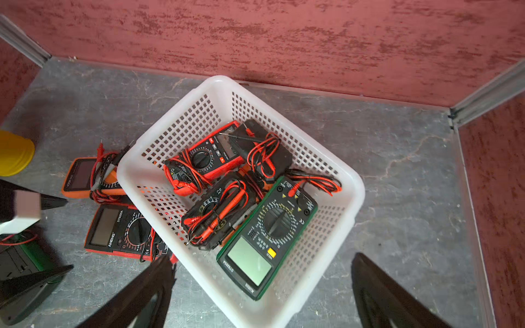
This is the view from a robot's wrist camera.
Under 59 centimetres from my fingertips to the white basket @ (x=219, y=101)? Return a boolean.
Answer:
true
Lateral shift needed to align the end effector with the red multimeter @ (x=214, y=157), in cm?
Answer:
9.1 centimetres left
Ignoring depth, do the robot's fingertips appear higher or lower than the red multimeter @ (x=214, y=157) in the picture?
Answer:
lower
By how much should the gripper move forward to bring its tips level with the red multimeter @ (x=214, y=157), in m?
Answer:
0.263 metres
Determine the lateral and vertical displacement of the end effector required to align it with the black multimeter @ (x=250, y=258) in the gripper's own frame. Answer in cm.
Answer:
1.5 centimetres left / 16.4 centimetres down
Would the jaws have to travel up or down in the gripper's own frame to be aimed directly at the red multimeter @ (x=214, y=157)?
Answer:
down
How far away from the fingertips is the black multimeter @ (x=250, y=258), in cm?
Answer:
20.8 centimetres
